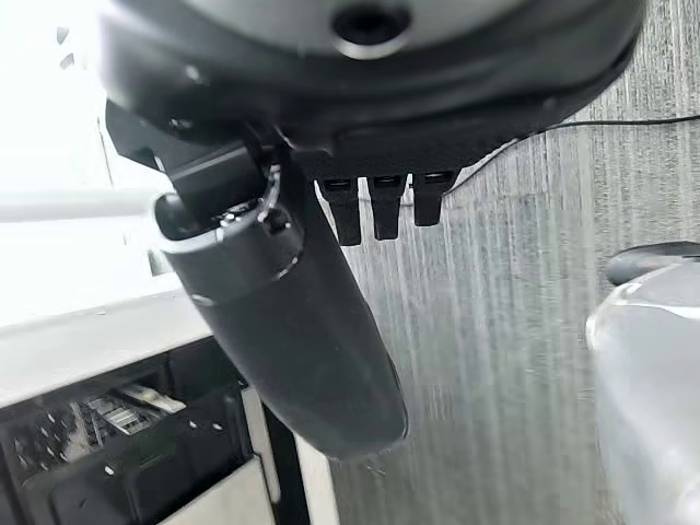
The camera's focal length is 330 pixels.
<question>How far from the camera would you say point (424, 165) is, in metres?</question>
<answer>0.075</answer>
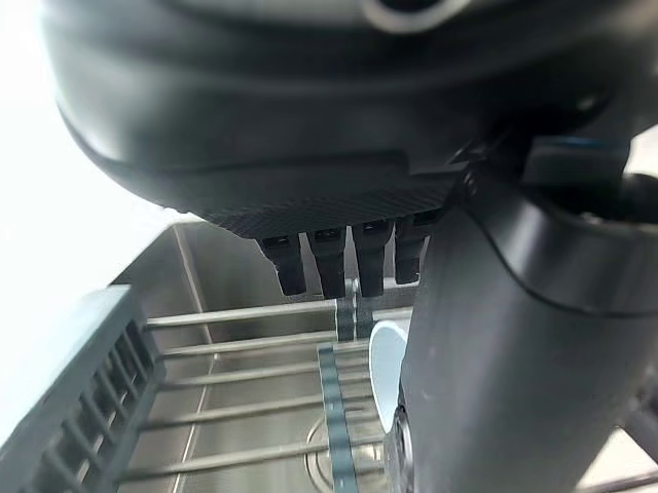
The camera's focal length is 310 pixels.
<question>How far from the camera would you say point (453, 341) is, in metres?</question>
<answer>0.056</answer>
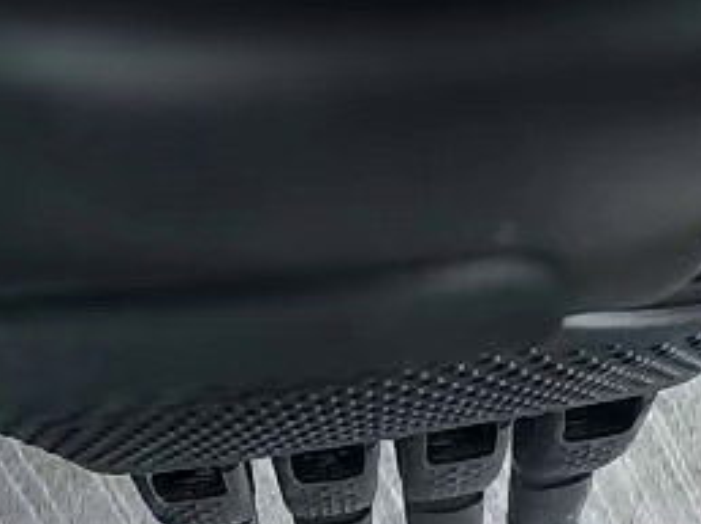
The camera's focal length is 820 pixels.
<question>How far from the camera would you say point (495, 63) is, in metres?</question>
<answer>0.054</answer>
